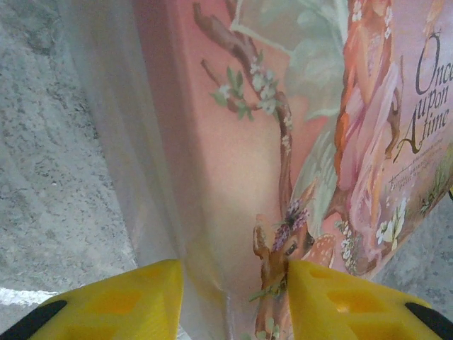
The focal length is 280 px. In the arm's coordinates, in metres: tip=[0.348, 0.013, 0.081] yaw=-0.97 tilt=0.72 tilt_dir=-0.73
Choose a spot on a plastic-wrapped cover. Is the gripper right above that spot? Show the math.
Plastic-wrapped cover: pixel (318, 142)
Where the gripper would land: (233, 275)
Gap right in the image ≈ 0.028 m
Gap up in the image ≈ 0.043 m
Image right, in the arm's axes = (cos(yaw), sin(yaw)) = (cos(-0.97), sin(-0.97)) = (0.565, -0.825)
Image up, in the arm's axes = (-sin(yaw), cos(yaw)) = (0.825, 0.565)
Move = gap right * image right + gap up * image up = 0.028 * (0.565, -0.825) + 0.043 * (0.825, 0.565) = (0.051, 0.001) m
Goal = tip + move = (0.348, 0.013) + (0.051, 0.001) = (0.399, 0.014) m
Distance to move = sqrt(0.051^2 + 0.001^2) = 0.051 m
Lined up (within 0.02 m)? 0.051 >= 0.02, so no
